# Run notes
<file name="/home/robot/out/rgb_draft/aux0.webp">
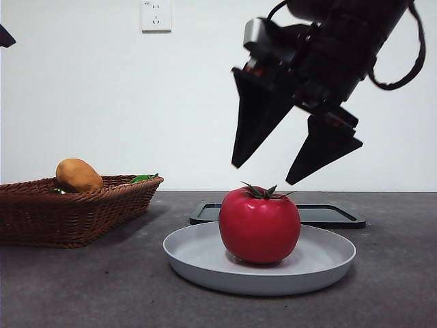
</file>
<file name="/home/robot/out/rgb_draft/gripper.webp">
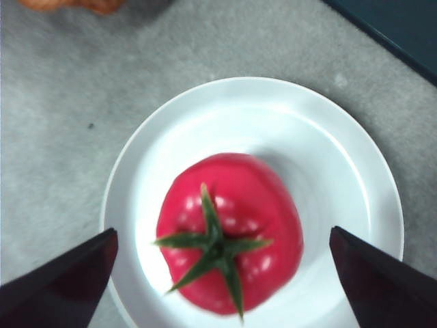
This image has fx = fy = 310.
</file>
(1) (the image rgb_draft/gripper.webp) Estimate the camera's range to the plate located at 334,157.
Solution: 8 in
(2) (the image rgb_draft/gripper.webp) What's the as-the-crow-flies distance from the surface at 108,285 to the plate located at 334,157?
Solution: 7 in
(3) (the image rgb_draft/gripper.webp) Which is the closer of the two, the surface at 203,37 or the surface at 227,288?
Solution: the surface at 227,288
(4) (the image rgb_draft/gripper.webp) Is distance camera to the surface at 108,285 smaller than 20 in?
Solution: yep
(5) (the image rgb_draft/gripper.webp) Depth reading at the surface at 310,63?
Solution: 8 in
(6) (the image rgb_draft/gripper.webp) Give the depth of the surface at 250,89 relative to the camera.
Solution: 8 in
